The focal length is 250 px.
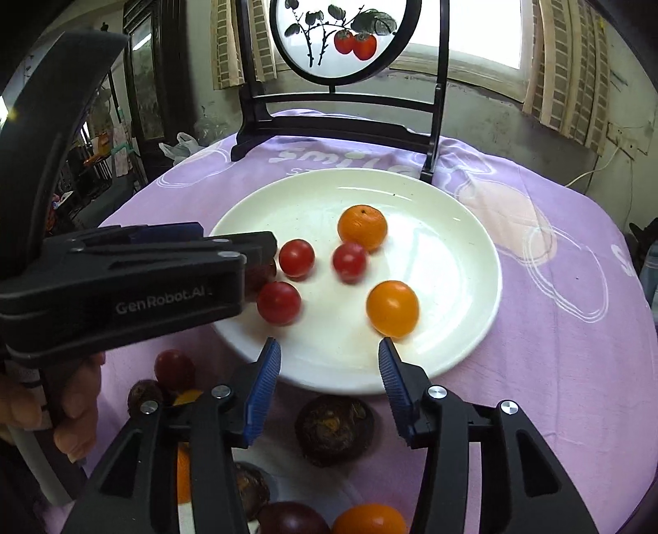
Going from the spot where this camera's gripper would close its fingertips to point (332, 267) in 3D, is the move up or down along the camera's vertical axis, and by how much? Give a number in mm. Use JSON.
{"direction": "up", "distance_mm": 47}

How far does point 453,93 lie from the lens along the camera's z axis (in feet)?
2.15

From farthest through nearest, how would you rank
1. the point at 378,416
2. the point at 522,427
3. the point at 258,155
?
the point at 258,155 → the point at 378,416 → the point at 522,427

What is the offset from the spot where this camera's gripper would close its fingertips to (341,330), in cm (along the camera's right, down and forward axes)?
(0.7, 0.0, 5.0)

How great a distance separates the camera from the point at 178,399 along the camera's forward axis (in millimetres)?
124

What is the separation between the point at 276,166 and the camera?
0.36m

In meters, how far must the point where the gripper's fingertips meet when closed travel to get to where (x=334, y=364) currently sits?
0.04

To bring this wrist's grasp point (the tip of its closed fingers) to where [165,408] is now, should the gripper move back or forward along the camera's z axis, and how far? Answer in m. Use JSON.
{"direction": "back", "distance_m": 0.063}

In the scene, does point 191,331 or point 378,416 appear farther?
point 191,331

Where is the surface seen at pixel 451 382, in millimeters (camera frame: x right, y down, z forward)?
(85, 72, 153)

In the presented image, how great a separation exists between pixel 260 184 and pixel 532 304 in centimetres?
35.7

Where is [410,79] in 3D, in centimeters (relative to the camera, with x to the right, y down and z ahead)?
(29.7, -74.9, 69.0)

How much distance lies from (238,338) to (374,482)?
0.12 metres

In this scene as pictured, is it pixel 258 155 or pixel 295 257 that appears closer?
pixel 295 257

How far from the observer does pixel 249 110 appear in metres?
0.39

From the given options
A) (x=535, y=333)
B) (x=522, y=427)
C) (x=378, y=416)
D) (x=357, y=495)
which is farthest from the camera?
(x=535, y=333)

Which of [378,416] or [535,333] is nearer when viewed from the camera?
[378,416]

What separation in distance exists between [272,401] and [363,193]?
23.6cm

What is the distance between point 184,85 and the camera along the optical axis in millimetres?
956

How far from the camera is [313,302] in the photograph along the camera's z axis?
197 mm

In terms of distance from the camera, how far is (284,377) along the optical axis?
12.8 cm

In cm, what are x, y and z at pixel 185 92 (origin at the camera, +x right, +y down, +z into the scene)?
(-84.6, -109.5, 98.8)

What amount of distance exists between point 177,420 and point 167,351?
0.357ft

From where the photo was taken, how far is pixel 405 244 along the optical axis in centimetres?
23.4

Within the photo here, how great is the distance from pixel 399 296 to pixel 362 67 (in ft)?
1.07

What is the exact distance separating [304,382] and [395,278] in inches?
4.77

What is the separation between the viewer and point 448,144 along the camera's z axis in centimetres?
40.3
